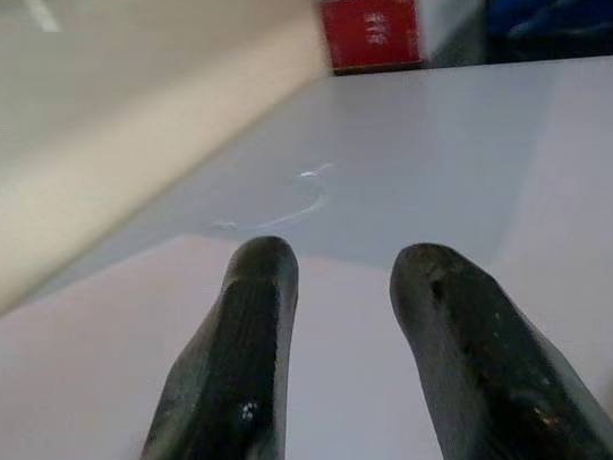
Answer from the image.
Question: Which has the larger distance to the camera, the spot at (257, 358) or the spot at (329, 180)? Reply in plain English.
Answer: That's the spot at (329, 180).

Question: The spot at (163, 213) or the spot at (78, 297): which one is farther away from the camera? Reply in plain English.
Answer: The spot at (163, 213) is the more distant one.

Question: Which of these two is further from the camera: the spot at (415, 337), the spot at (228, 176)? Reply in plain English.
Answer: The spot at (228, 176) is further.

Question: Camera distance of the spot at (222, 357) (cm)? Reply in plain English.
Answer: About 6.1 cm from the camera.

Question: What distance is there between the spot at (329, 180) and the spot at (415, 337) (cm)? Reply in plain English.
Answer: My estimate is 31.4 cm.

